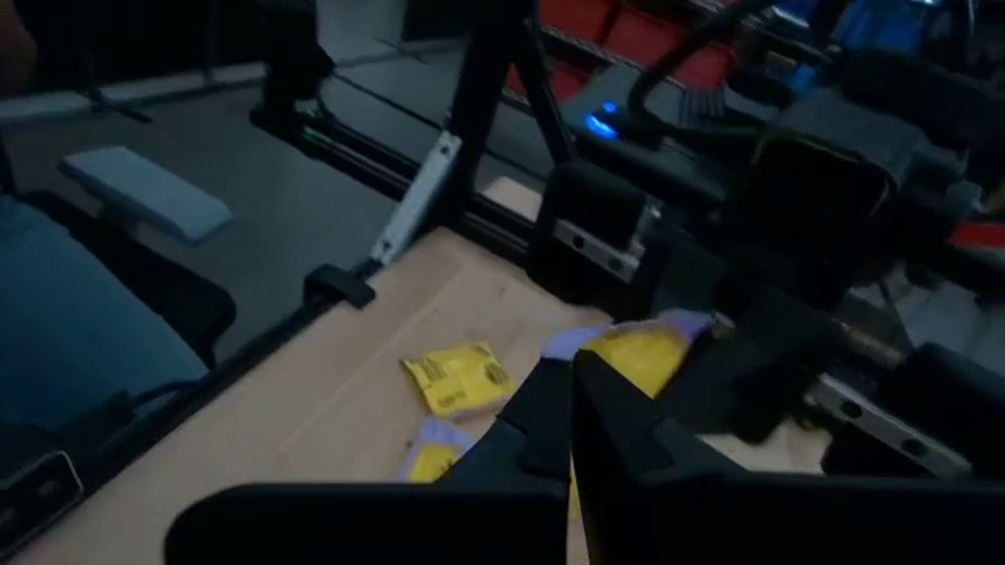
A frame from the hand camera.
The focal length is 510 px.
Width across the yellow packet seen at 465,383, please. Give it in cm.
7.2
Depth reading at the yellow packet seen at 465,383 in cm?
41.5
